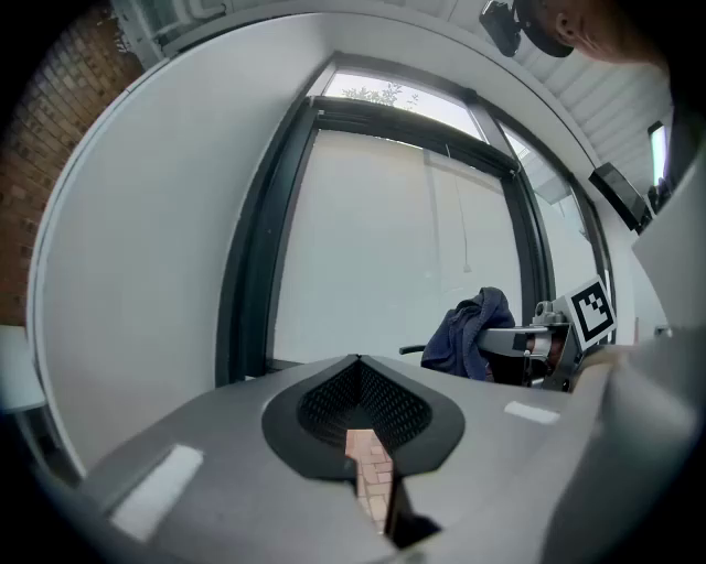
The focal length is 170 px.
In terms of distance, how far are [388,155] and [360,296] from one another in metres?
0.48

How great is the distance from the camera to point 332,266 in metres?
0.40

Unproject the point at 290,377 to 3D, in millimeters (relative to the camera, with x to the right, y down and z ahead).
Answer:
(-33, 51, 75)

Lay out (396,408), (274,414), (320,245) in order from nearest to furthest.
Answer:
(274,414) < (396,408) < (320,245)

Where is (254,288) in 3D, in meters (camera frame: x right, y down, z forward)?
(-0.193, 0.019, 0.290)

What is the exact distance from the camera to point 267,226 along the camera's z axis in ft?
1.03

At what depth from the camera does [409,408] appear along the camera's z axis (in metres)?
0.06

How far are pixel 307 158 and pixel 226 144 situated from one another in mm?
258

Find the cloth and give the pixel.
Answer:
(469, 335)

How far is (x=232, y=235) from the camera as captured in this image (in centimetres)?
29.0

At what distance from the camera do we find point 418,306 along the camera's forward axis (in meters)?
0.41

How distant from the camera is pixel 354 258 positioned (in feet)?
1.36

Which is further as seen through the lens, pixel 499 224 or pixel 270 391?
pixel 499 224

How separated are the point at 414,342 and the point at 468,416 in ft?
1.26

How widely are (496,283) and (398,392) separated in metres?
0.58

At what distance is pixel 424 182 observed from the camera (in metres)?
0.48

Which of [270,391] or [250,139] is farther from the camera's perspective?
[250,139]

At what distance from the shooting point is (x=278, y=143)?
343 millimetres
